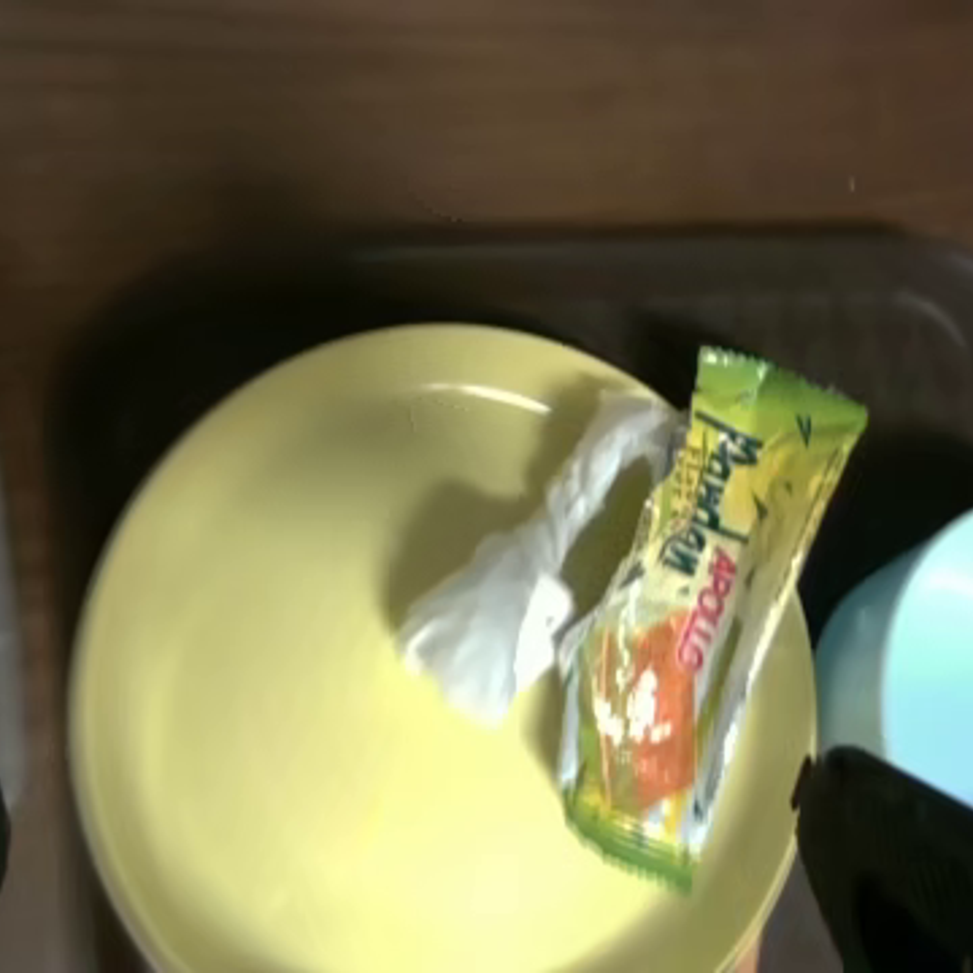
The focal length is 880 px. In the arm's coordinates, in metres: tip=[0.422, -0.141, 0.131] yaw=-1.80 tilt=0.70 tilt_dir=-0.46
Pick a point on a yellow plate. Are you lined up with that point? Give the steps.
Yellow plate: at (325, 828)
Where the gripper would land if lowered vertically: (290, 732)
Gap right in the picture ~ 0.010 m
Gap up in the picture ~ -0.023 m
Picture right, in the arm's axes = (cos(yaw), sin(yaw)) = (cos(-1.80), sin(-1.80)) = (-0.227, -0.974)
Picture up, in the arm's axes = (-sin(yaw), cos(yaw)) = (0.974, -0.227)
Move = gap right * picture right + gap up * picture up = 0.010 * (-0.227, -0.974) + (-0.023) * (0.974, -0.227) = (-0.025, -0.005) m
Target = tip + move = (0.422, -0.141) + (-0.025, -0.005) = (0.397, -0.146) m
Distance to move = sqrt((-0.025)**2 + (-0.005)**2) = 0.025 m
Lined up (within 0.02 m)? 0.025 >= 0.02, so no
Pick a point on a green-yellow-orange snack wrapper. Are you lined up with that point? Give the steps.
Green-yellow-orange snack wrapper: at (674, 636)
Where the gripper would land if lowered vertically: (290, 732)
Gap right in the picture ~ 0.096 m
Gap up in the picture ~ 0.024 m
Picture right, in the arm's axes = (cos(yaw), sin(yaw)) = (cos(-1.80), sin(-1.80)) = (-0.227, -0.974)
Picture up, in the arm's axes = (-sin(yaw), cos(yaw)) = (0.974, -0.227)
Move = gap right * picture right + gap up * picture up = 0.096 * (-0.227, -0.974) + 0.024 * (0.974, -0.227) = (0.002, -0.099) m
Target = tip + move = (0.422, -0.141) + (0.002, -0.099) = (0.424, -0.240) m
Distance to move = sqrt(0.002**2 + (-0.099)**2) = 0.099 m
Lined up (within 0.02 m)? 0.099 >= 0.02, so no
